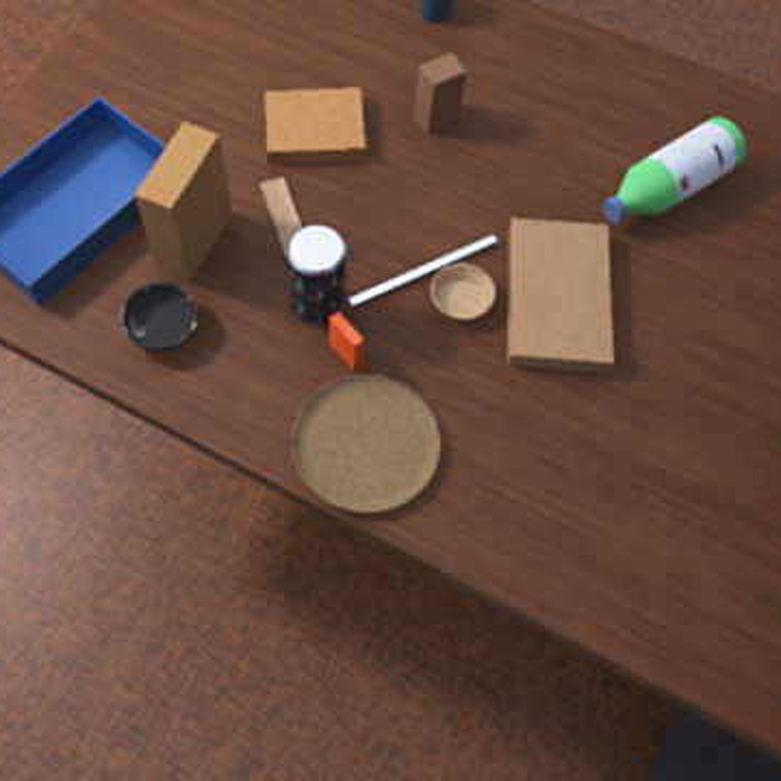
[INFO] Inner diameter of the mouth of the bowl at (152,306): 8.6 cm
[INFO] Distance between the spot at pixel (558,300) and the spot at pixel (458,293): 11.9 cm
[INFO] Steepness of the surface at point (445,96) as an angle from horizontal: 90°
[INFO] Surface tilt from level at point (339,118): 0°
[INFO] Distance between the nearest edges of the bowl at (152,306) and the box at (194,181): 2.4 cm
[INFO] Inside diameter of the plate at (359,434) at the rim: 16.4 cm
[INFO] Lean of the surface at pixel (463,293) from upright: 89°
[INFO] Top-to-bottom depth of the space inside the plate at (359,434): 0.9 cm
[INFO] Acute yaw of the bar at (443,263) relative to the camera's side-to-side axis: 29°
